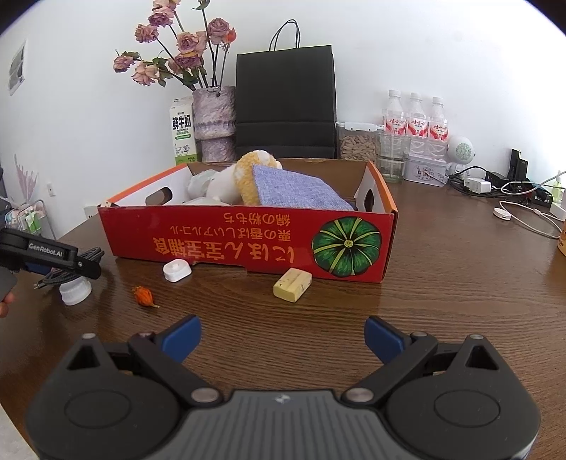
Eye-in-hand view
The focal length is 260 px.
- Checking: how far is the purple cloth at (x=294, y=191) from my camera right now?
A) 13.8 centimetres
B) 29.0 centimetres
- B) 29.0 centimetres
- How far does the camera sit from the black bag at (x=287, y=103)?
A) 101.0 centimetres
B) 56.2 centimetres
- B) 56.2 centimetres
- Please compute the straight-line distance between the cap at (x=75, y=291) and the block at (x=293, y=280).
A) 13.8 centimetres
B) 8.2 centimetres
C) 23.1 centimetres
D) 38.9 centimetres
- C) 23.1 centimetres
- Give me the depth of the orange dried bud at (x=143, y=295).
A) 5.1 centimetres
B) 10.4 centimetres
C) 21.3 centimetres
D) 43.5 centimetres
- C) 21.3 centimetres
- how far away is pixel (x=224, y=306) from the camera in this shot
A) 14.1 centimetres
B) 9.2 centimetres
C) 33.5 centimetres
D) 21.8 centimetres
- D) 21.8 centimetres
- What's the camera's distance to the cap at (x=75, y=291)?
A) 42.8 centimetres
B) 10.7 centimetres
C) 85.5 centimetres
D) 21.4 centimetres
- D) 21.4 centimetres
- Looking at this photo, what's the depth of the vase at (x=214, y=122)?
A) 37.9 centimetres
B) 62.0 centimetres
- B) 62.0 centimetres
